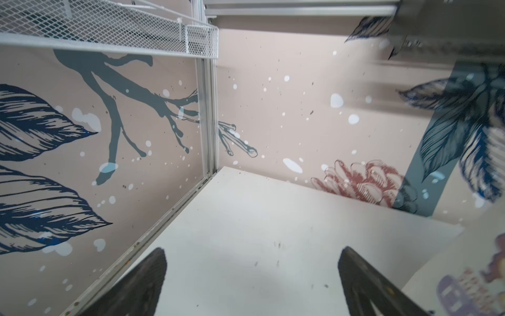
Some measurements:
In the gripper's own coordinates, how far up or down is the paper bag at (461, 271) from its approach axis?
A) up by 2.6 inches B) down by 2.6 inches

B

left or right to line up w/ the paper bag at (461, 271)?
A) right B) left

A

